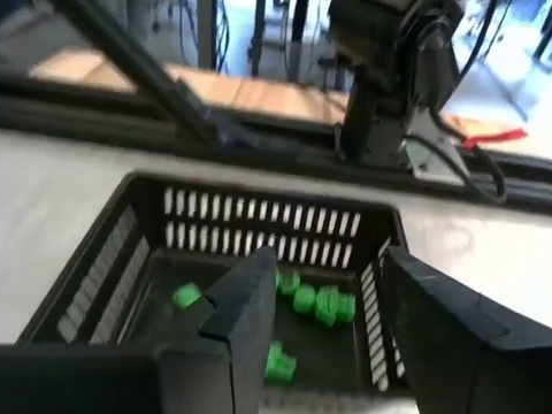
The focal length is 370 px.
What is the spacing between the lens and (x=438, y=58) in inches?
9.62

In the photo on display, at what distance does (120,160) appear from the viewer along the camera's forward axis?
12.67 inches

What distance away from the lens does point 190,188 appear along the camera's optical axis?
0.218 metres

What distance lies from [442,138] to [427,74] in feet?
0.290

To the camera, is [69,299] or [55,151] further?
[55,151]

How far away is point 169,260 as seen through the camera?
23.3 cm

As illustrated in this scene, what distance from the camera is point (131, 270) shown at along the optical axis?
209mm

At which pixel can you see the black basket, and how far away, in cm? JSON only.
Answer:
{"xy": [144, 248], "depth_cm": 22.2}

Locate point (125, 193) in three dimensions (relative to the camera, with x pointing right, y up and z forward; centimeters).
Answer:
(-7.8, 0.7, 20.3)

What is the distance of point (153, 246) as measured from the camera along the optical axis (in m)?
0.230

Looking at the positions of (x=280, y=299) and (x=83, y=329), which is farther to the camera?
(x=280, y=299)

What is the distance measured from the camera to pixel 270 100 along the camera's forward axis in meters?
0.439

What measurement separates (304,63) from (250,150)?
2417mm

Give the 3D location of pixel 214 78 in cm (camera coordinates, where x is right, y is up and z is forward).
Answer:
(-7.5, 15.9, 46.8)

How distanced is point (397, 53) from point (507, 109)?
272.0 centimetres

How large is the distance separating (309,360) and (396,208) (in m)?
0.096

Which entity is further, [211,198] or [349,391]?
[211,198]

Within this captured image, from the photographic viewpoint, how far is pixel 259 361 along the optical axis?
81mm
